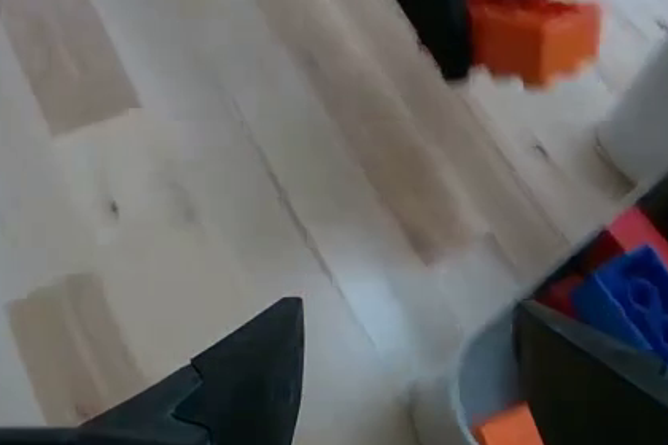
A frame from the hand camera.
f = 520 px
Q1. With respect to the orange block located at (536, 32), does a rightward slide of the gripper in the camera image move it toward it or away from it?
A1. Toward it

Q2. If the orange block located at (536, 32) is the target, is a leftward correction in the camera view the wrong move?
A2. Yes

